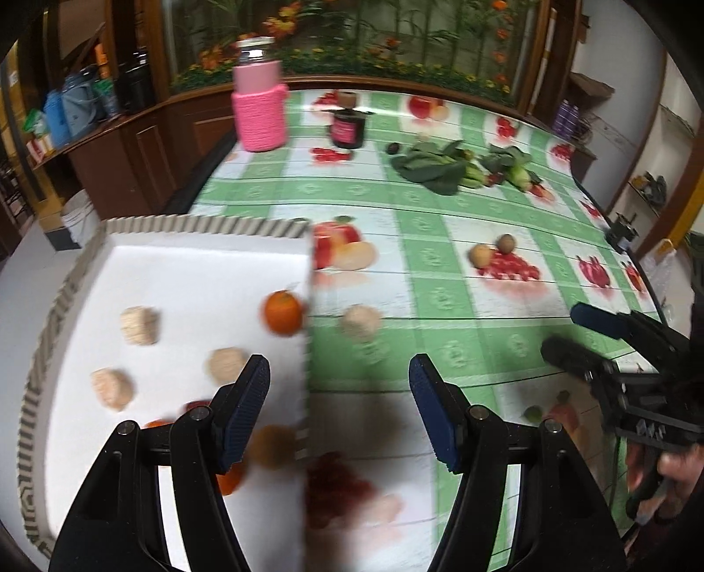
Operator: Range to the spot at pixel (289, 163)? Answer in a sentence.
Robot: The estimated depth of the spot at pixel (289, 163) from the camera is 0.350 m.
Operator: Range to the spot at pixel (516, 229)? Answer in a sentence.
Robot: The estimated depth of the spot at pixel (516, 229) from the camera is 0.294 m.
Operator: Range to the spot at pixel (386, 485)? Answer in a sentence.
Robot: The estimated depth of the spot at pixel (386, 485) from the camera is 0.134 m.
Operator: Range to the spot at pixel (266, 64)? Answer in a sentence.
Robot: The estimated depth of the spot at pixel (266, 64) from the camera is 0.265 m.
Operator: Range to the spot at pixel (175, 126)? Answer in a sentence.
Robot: The estimated depth of the spot at pixel (175, 126) from the camera is 0.943 m.
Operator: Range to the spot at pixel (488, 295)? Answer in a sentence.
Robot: The estimated depth of the spot at pixel (488, 295) from the camera is 0.228 m.
